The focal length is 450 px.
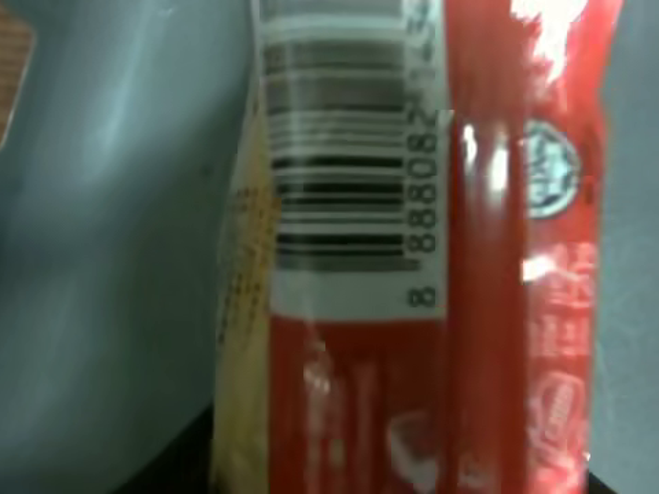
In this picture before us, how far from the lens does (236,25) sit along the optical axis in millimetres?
100

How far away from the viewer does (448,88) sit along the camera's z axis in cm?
5.4

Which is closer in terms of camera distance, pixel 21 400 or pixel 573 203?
pixel 573 203

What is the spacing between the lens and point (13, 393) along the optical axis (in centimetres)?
9.5

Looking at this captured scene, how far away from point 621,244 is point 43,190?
5.10 inches

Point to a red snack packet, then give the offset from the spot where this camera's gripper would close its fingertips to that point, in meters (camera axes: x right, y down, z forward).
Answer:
(459, 275), offset (0.013, -0.031, -0.041)

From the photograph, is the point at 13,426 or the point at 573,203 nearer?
the point at 573,203

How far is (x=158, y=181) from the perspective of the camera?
10.0 cm

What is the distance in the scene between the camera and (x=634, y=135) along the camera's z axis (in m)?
0.104

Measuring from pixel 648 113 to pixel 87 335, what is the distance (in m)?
0.140

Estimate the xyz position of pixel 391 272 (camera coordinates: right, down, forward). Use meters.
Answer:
(0.007, 0.003, 0.053)

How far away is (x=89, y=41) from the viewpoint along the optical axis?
9.7 centimetres

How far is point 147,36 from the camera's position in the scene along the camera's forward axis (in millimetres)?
101

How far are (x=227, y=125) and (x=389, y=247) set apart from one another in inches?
2.40

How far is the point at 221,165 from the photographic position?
9.9cm

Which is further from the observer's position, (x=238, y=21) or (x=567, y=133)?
(x=238, y=21)

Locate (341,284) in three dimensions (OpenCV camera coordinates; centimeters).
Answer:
(0.1, 0.4, 5.3)

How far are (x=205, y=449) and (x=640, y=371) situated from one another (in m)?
0.097

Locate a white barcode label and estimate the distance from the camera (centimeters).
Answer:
(348, 163), 5.3 centimeters
